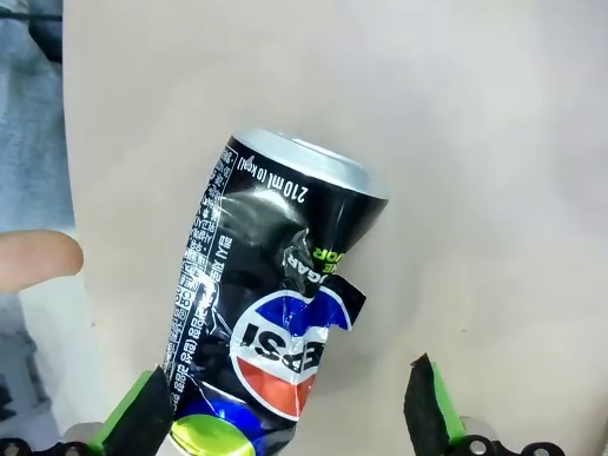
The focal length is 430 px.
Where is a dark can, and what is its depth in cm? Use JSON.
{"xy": [286, 205], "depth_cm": 11.4}
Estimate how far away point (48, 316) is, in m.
1.341
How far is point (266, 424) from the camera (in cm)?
13.7
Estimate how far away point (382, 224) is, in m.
0.154
